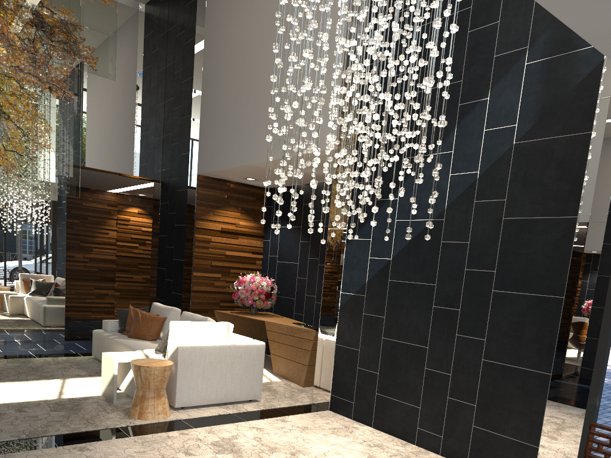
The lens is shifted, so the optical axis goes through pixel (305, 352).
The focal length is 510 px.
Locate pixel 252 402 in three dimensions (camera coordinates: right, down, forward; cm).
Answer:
(-58, 56, 568)

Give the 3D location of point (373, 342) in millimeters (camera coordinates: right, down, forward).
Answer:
(678, -99, 5102)

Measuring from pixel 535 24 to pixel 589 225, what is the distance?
1.57 metres

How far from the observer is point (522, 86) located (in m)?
3.84

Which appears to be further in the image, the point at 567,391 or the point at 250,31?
the point at 250,31

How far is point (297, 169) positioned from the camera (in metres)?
3.63

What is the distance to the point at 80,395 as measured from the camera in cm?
538

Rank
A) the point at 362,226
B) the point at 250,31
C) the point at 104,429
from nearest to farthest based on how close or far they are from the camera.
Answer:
the point at 104,429 → the point at 362,226 → the point at 250,31

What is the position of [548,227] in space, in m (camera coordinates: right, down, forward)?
(1.76, -0.90, 3.71)

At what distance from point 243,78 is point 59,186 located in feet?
9.60

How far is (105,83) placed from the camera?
811 cm

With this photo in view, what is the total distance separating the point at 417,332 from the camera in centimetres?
468

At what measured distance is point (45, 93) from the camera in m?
6.85

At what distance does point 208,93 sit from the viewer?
24.7 feet

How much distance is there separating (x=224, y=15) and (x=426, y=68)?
13.3 ft

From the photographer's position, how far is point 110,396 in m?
5.22

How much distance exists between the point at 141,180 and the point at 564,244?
7.58 metres

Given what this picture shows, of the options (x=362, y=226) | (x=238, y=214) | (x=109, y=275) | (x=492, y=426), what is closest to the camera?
(x=492, y=426)

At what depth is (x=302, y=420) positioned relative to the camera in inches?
205

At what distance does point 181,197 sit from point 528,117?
19.3 feet

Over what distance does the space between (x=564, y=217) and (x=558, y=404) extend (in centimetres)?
132

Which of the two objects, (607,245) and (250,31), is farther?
(250,31)

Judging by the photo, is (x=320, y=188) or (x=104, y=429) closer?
(x=104, y=429)
